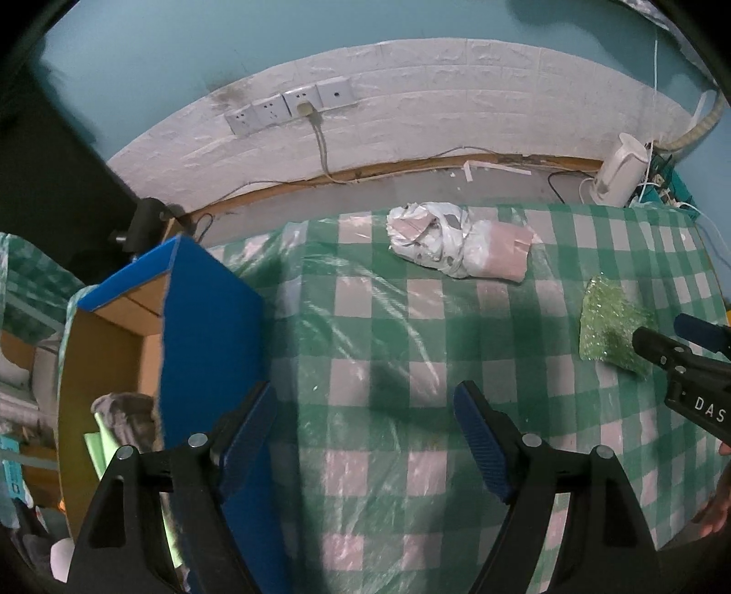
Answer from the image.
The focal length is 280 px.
Behind the point at (483,425), at a greater camera distance, sits the cardboard box at pixel (206,329), by 8.2 cm.
The depth at the point at (232,472) is 6.5 cm.
The segment joining the point at (466,131) and the cardboard box at pixel (206,329) has a length of 80.3 cm.
